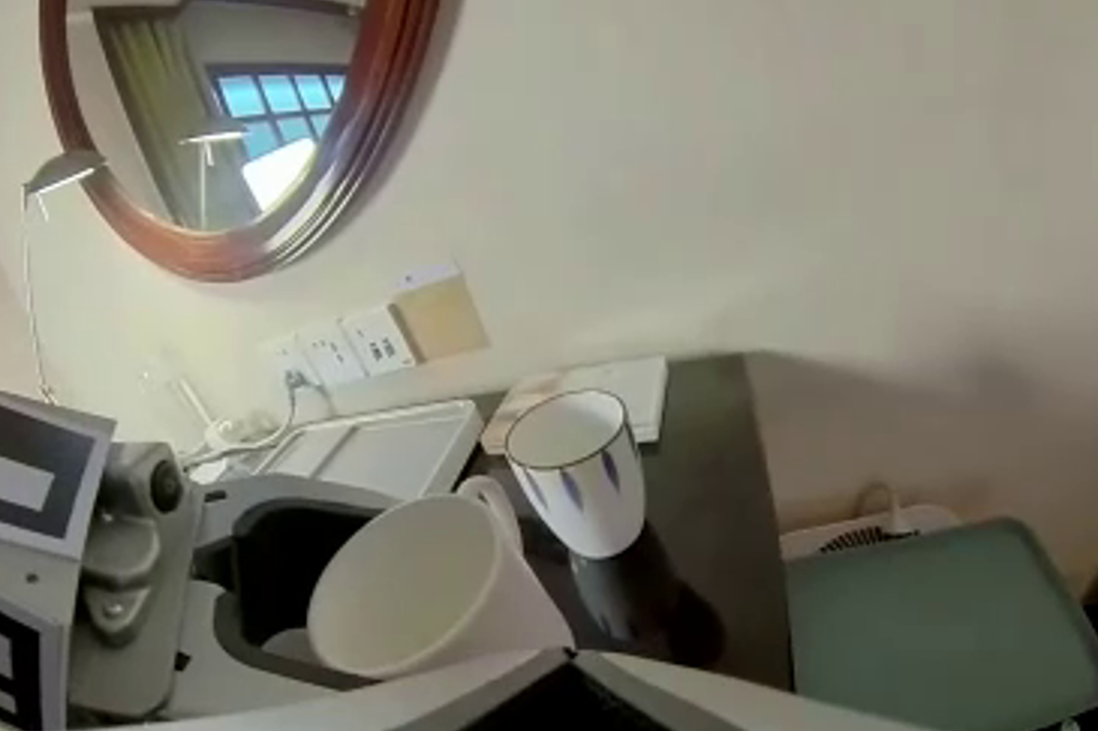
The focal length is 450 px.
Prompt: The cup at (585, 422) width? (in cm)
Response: 6.7

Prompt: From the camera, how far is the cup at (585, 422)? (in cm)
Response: 29.6

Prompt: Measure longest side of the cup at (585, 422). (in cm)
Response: 10.8

